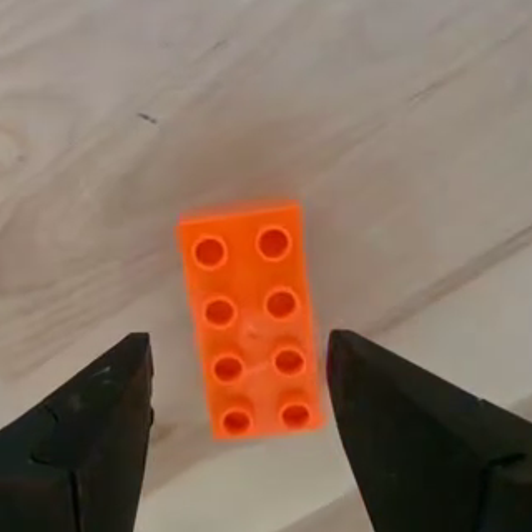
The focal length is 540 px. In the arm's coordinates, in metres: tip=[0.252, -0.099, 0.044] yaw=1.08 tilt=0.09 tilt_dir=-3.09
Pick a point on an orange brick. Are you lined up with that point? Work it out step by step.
Orange brick: at (240, 245)
Where the gripper would land: (234, 337)
Offset right in the image ≈ 0.001 m
Offset up in the image ≈ 0.021 m
Image right, in the arm's axes = (cos(yaw), sin(yaw)) = (cos(1.08), sin(1.08)) = (0.471, 0.882)
Image up, in the arm's axes = (-sin(yaw), cos(yaw)) = (-0.882, 0.471)
Move = offset right · image right + offset up · image up = 0.001 · (0.471, 0.882) + 0.021 · (-0.882, 0.471) = (-0.018, 0.011) m
New position = tip + move = (0.252, -0.099) + (-0.018, 0.011) = (0.234, -0.088) m
Distance to move = √((-0.018)² + 0.011²) = 0.021 m
Lined up (within 0.02 m)? 0.021 ≥ 0.02, so no
